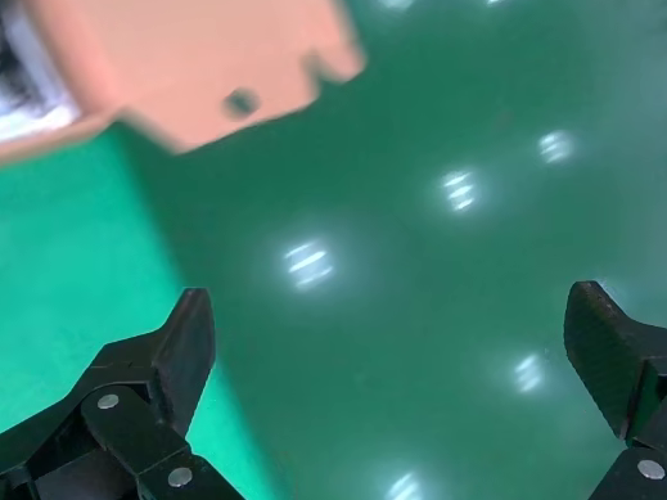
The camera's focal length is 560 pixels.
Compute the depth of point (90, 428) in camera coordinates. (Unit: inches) 3.7 in.
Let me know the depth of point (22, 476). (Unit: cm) 8.6 cm.
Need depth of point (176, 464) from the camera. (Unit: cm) 8.3 cm.
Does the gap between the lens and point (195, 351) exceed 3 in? Yes.
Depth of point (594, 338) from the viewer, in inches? 5.1 in.
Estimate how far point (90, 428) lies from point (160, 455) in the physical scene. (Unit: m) 0.017 m.
